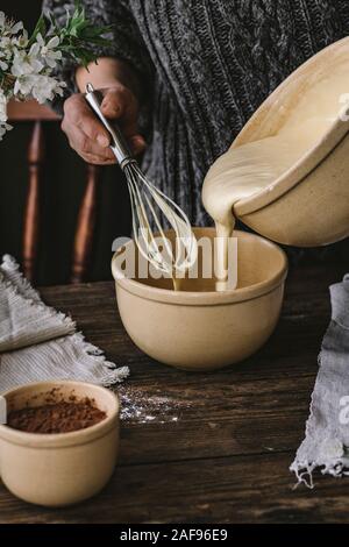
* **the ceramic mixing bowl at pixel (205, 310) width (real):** 0.15 meters.
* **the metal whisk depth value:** 1.31 meters.
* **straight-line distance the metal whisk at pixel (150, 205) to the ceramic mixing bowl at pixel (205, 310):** 0.12 meters.
